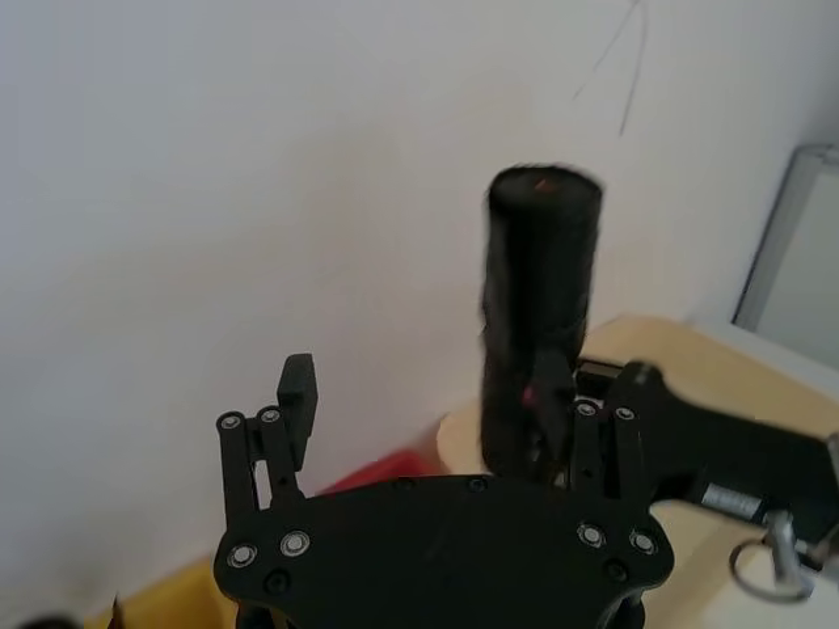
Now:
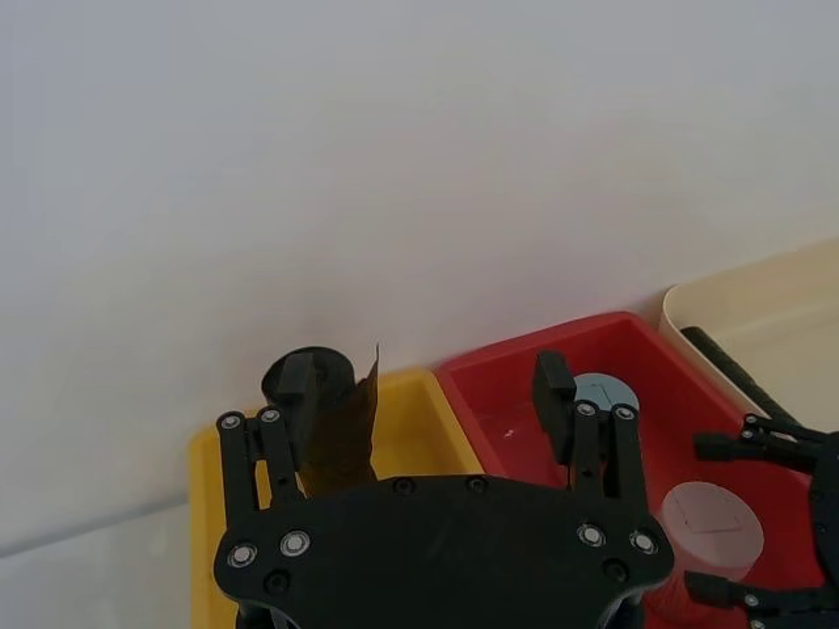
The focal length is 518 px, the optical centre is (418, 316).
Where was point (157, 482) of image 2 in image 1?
out of view
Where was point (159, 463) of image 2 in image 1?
out of view
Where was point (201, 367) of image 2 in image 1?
out of view
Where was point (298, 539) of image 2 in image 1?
on the gripper
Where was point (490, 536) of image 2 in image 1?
on the gripper
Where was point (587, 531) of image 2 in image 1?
on the gripper
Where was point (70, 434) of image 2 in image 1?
out of view
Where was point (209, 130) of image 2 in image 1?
out of view
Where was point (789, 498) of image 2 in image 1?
out of view
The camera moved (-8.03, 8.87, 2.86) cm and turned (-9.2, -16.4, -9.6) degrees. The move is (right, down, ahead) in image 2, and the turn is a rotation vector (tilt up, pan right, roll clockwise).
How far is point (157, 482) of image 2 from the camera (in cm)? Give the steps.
Same point in image 1: out of view, so can't triangulate
Depth by eye ≈ 39.9 cm
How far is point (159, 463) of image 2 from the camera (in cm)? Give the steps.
Same point in image 1: out of view, so can't triangulate
Depth by eye ≈ 38.6 cm
